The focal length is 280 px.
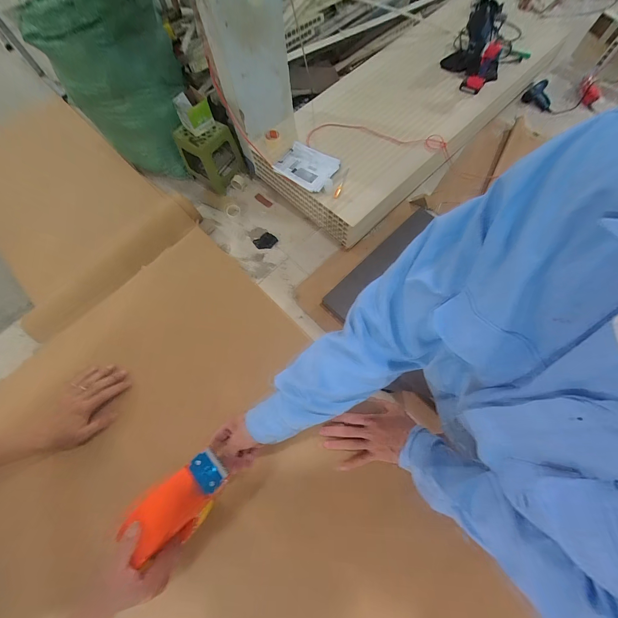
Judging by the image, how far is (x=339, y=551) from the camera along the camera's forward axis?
1.634 ft

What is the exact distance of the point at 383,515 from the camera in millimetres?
497

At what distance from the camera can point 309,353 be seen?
1.445 feet

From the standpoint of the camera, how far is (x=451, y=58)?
1.882m

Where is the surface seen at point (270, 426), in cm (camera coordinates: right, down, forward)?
(-6.0, 18.1, 43.1)

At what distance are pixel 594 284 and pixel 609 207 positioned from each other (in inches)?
2.02

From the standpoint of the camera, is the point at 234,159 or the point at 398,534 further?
the point at 234,159

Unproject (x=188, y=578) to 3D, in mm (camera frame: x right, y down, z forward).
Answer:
(-209, 467, 484)

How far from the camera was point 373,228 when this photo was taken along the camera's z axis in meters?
1.638

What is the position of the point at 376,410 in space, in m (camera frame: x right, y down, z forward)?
(0.132, 0.200, 0.549)

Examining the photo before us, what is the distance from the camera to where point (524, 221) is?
22.7 cm

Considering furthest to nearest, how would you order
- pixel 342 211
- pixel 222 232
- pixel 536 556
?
pixel 222 232 → pixel 342 211 → pixel 536 556

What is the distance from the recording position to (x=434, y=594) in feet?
1.509

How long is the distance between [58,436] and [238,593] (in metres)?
0.437

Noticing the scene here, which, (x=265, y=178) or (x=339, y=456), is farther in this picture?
(x=265, y=178)

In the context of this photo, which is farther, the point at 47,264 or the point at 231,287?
the point at 47,264

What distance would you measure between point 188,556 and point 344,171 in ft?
5.391

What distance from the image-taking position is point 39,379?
23.40 inches

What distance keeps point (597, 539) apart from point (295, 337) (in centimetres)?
57.4

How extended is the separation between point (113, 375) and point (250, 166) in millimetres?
1563

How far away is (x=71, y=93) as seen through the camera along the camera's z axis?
1.477 meters

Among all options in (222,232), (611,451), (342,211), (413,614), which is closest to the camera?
(611,451)

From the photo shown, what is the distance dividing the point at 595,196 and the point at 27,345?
6.745ft
